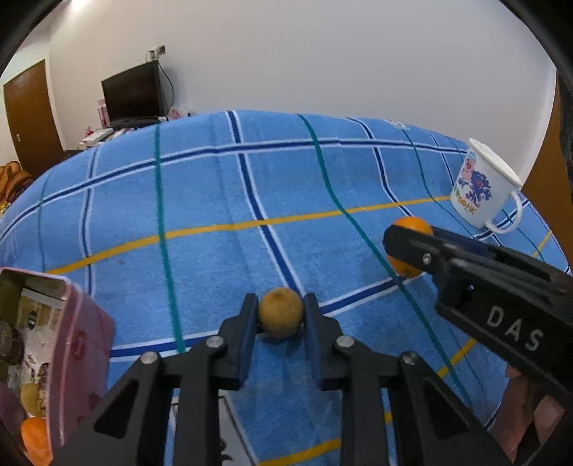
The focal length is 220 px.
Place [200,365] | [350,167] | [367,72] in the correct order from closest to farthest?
1. [200,365]
2. [350,167]
3. [367,72]

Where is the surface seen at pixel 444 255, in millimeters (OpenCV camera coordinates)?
(66, 4, 70)

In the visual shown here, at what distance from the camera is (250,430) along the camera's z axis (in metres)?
0.082

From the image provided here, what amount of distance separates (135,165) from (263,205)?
0.416 feet

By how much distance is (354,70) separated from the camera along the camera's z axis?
76.8 centimetres

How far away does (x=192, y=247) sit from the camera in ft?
0.478

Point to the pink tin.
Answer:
(82, 344)

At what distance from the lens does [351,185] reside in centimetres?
21.1

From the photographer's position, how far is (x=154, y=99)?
3.480 feet

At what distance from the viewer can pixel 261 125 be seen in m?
0.193

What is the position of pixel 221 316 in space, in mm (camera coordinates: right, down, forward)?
(-35, 43, 124)

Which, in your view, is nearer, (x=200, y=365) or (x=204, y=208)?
(x=200, y=365)

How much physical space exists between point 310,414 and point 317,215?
149mm

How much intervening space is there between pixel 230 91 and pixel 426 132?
119.8cm

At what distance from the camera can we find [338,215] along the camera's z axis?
188 mm

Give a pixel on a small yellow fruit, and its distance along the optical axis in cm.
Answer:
[280,312], 10.4 cm

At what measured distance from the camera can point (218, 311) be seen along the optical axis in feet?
0.412

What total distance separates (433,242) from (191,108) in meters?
1.591

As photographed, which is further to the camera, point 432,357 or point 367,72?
point 367,72
